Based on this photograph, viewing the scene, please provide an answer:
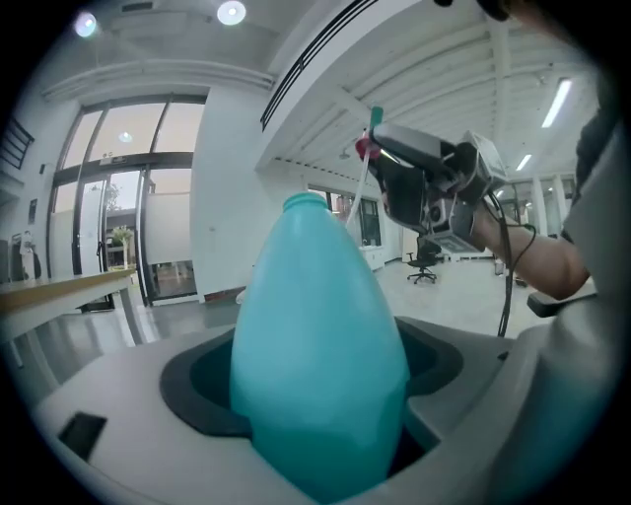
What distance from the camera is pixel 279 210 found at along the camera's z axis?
109.69 inches

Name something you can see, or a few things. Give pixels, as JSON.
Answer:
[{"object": "bottle", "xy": [320, 365]}]
